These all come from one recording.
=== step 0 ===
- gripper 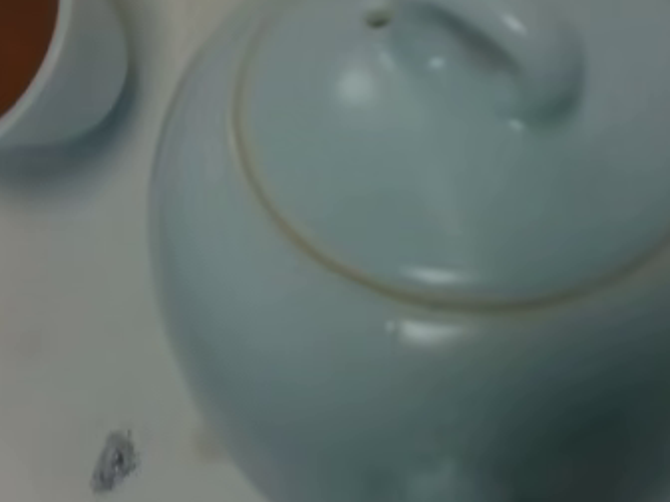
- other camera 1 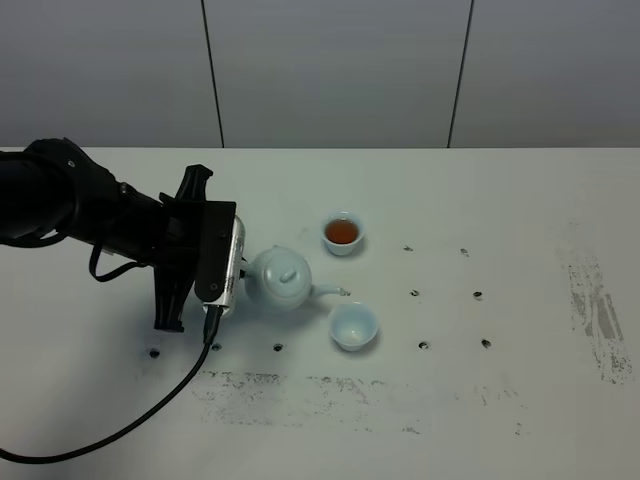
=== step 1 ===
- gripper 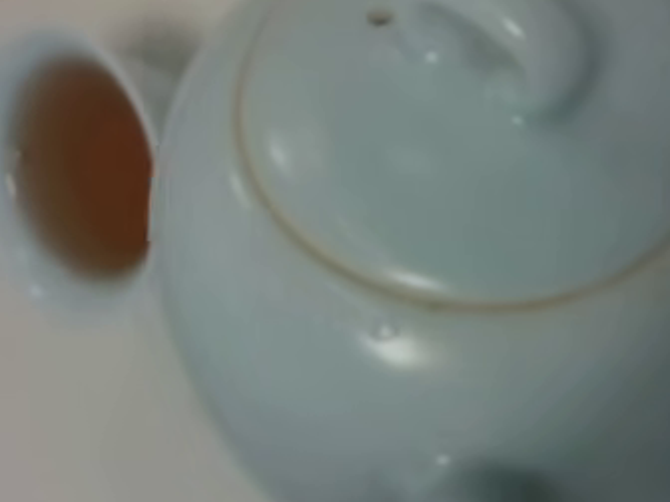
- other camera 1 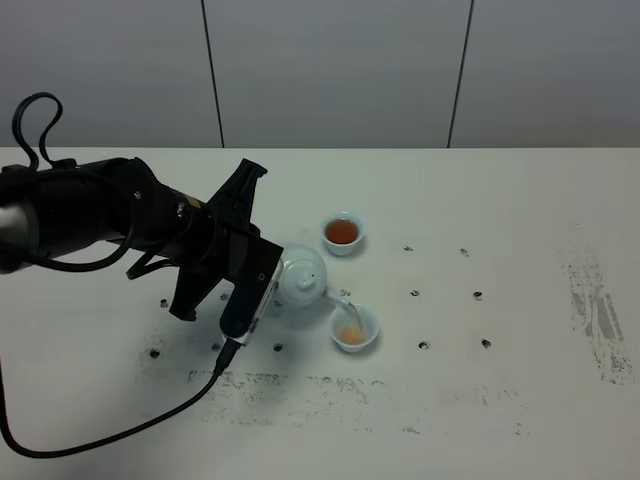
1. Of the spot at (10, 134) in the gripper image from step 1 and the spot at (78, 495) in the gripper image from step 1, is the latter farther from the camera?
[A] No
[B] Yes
[B] Yes
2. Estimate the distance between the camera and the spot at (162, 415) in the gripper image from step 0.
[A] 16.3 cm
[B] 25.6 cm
[B] 25.6 cm
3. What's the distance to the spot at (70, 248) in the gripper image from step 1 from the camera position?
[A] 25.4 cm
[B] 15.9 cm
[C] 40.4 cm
[A] 25.4 cm
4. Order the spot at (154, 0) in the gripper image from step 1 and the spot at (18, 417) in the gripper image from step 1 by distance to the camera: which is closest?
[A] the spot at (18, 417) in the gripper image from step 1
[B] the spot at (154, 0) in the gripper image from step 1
[B] the spot at (154, 0) in the gripper image from step 1
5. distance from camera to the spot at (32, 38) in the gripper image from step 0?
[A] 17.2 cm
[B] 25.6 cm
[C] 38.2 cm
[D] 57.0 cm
[B] 25.6 cm
